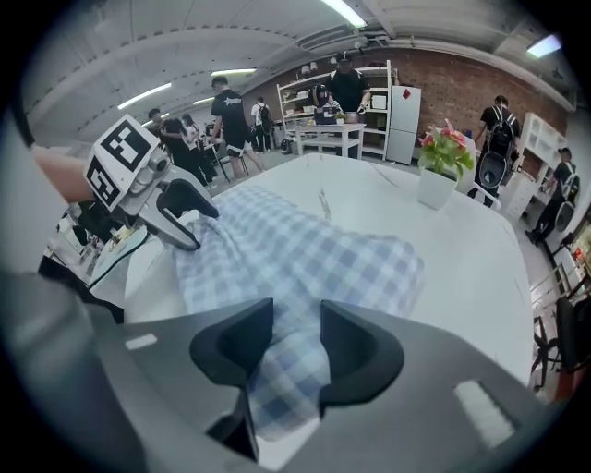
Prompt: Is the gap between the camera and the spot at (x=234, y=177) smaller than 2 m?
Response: nope

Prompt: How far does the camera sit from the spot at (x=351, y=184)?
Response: Its depth is about 0.30 m.

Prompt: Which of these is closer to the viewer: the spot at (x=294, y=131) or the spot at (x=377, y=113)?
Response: The nearer one is the spot at (x=377, y=113).

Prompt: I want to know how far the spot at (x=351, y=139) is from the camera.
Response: Looks like 1.59 m.

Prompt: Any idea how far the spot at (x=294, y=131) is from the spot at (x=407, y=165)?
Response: Best guess: 3.07 m.

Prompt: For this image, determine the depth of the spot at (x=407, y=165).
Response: Around 2.27 m.

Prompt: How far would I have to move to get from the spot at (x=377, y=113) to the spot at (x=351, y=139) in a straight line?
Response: Around 1.58 m, point to point.

